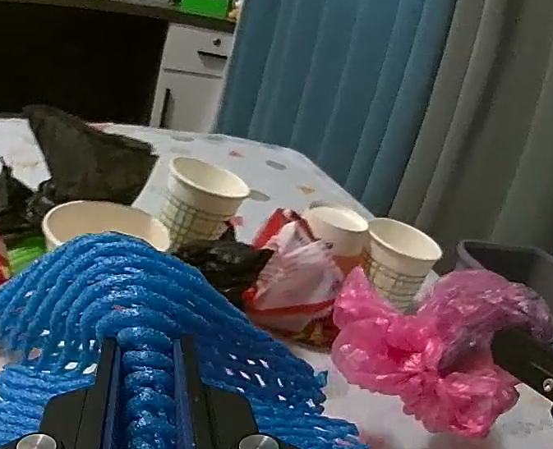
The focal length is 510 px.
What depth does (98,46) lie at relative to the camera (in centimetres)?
151.6

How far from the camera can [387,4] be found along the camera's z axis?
0.875 m

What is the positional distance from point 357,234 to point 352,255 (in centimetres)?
1.7

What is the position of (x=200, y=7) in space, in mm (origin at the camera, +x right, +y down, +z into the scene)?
(-249, -802, 1720)

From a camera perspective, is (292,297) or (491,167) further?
(491,167)

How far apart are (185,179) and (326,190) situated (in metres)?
0.373

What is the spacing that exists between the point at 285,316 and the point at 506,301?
0.566 ft

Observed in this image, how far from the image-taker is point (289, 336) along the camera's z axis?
373 mm

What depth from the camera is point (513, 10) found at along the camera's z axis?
2.071 ft

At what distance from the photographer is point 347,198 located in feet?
2.338

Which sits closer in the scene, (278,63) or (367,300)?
(367,300)

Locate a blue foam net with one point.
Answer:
(122, 308)

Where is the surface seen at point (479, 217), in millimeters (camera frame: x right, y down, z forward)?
(321, -11, 741)

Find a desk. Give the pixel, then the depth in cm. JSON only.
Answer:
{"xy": [89, 37], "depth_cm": 150.0}

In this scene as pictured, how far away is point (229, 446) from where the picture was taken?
0.084 meters

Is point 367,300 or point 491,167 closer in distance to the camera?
point 367,300

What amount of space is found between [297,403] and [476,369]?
12.2 cm

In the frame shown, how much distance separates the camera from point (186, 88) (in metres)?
1.536

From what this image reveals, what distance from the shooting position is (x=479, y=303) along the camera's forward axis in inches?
8.97
